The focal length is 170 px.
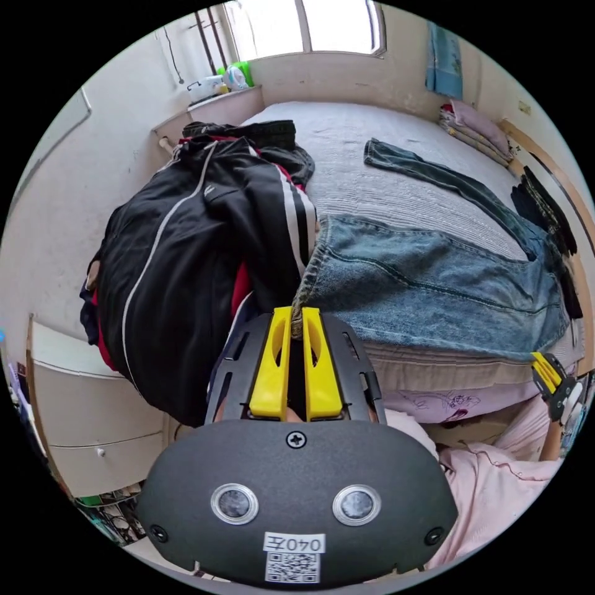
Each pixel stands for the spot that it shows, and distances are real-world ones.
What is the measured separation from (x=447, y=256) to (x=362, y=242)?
0.19 m

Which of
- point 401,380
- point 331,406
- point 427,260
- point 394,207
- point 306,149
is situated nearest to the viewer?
point 331,406

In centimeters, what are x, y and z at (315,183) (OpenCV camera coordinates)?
(4.2, -31.3, 39.4)

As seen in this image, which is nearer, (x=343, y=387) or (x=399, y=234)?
(x=343, y=387)

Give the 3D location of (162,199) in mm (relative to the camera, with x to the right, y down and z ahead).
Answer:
(-288, -218, 260)

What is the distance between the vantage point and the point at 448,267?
265 mm

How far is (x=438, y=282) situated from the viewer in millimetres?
260

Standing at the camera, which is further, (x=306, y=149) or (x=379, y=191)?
(x=306, y=149)

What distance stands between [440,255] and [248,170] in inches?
15.50

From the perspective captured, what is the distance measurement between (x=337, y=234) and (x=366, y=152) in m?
0.46

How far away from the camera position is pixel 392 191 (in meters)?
0.36

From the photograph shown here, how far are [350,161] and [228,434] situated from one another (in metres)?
0.67

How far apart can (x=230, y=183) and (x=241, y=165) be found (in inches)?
2.21

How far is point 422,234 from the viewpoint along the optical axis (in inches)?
11.52

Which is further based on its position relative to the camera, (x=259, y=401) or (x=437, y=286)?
(x=437, y=286)

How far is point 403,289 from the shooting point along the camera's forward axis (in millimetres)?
265

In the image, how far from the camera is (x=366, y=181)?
387 mm

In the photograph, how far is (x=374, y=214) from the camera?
33.7cm

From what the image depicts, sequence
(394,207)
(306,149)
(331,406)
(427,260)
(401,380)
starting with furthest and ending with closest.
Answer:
(306,149)
(394,207)
(427,260)
(401,380)
(331,406)

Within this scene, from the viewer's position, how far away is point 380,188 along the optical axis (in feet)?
1.22

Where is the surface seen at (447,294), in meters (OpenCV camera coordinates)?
(0.271, -0.016, 0.251)

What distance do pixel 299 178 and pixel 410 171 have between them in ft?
1.23

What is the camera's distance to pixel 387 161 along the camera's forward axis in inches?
16.32
